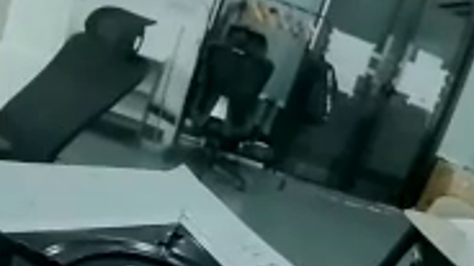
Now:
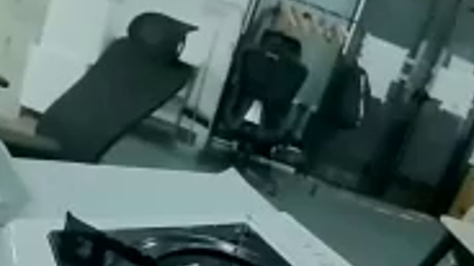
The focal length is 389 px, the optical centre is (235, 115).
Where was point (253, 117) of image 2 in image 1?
[219, 113]
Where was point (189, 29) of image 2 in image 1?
[147, 23]
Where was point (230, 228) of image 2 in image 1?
[163, 229]
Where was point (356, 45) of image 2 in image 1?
[323, 40]
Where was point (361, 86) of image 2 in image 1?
[328, 81]
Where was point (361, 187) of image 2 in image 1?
[330, 181]
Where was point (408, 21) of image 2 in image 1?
[375, 17]
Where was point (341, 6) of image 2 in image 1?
[307, 1]
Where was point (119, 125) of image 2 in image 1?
[76, 122]
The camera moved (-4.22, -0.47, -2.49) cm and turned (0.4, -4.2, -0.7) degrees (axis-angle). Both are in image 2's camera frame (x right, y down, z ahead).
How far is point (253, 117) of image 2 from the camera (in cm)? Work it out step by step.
Match in image 1: (219, 113)
Lens distortion: small
Without the rotation = (219, 113) rotated by (-0.4, 4.2, 0.7) degrees = (248, 116)
Disparity in x = 248 − 253 = -5 px, too small to triangulate
Depth by eye ≈ 282.5 cm
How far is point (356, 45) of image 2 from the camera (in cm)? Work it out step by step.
Match in image 1: (323, 40)
Lens distortion: small
Without the rotation = (323, 40) rotated by (-0.4, 4.2, 0.7) degrees = (354, 43)
Disparity in x = 354 − 356 = -2 px, too small to triangulate
Depth by eye ≈ 352.9 cm
